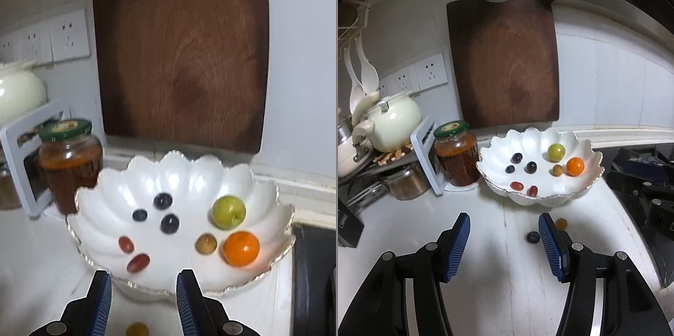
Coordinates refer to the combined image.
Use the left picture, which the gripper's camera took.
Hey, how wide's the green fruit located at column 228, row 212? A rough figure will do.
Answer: My estimate is 0.05 metres.
